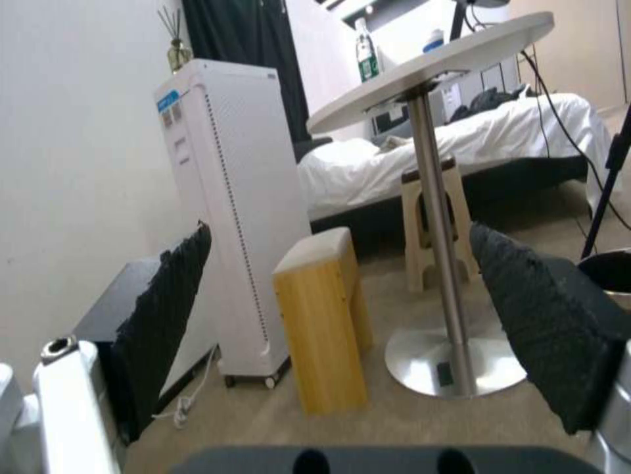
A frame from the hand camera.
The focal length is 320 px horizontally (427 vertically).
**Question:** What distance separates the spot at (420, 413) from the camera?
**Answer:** Its depth is about 0.94 metres.

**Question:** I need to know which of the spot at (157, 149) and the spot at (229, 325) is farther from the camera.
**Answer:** The spot at (157, 149) is deeper.

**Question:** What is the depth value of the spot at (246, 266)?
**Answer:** Roughly 1.23 metres from the viewpoint.

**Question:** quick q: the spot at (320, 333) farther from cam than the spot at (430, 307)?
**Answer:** no

